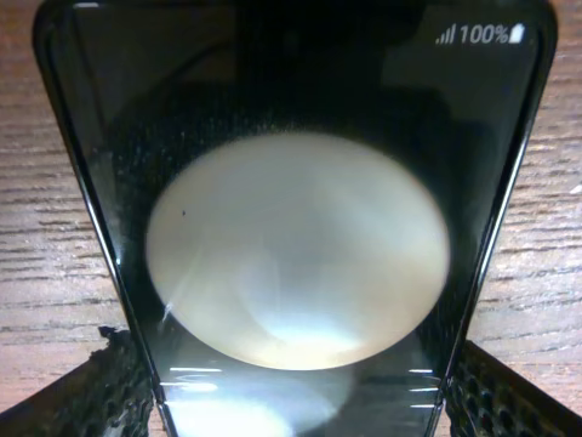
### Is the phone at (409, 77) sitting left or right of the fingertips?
right

